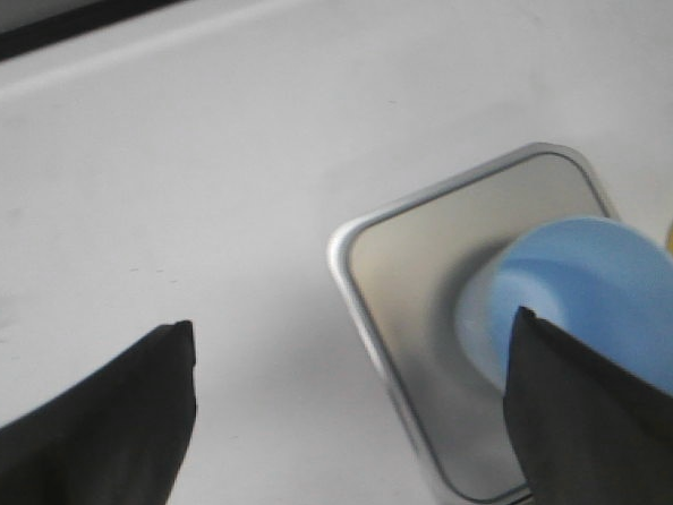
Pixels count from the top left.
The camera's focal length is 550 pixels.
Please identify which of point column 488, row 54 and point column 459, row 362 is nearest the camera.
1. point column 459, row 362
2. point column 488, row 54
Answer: 1.
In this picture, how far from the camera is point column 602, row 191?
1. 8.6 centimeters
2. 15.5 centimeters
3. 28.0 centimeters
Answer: 3.
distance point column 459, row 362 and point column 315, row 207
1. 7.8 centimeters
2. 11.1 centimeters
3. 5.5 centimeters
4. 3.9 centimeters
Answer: 2.
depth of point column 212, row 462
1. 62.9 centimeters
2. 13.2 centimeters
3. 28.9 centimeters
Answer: 3.
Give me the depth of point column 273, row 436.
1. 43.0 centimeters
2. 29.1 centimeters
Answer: 2.
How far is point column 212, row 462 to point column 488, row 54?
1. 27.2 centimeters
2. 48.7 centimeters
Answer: 1.
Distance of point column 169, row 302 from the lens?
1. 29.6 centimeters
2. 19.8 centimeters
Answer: 1.
